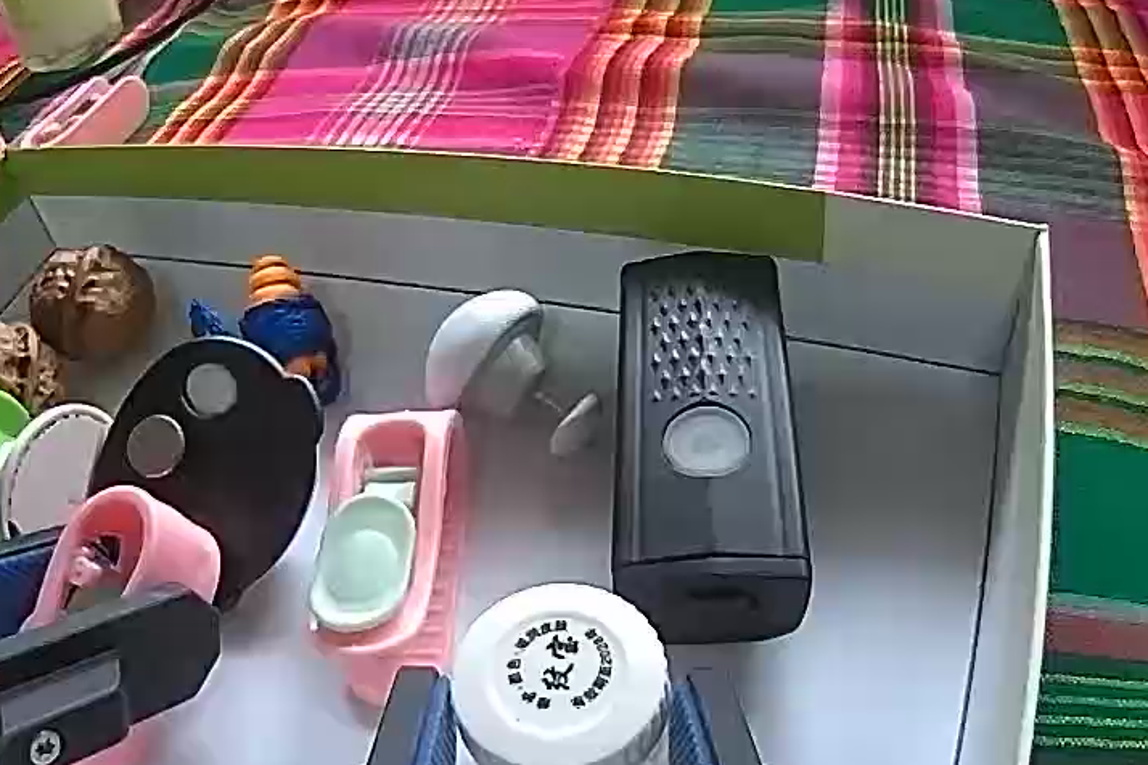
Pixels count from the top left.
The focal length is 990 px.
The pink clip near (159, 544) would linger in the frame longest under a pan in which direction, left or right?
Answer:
left
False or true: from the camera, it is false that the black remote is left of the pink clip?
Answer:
true
